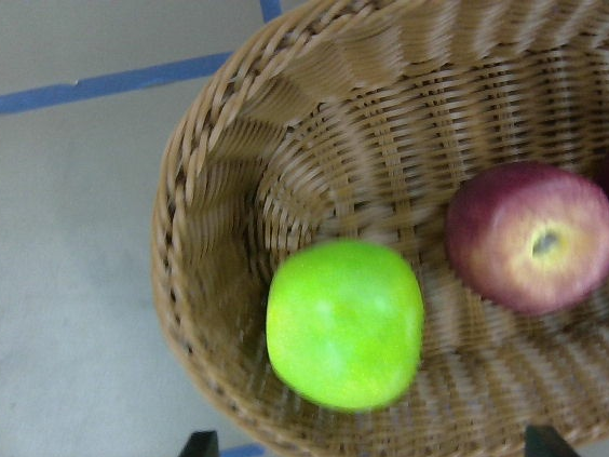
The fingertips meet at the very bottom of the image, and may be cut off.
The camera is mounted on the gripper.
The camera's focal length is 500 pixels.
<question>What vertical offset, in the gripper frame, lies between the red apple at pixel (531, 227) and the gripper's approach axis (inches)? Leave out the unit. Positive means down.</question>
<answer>-2.5</answer>
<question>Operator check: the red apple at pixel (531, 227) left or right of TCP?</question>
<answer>right</answer>
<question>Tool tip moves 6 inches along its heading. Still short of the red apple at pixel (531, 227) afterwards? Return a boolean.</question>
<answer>false</answer>
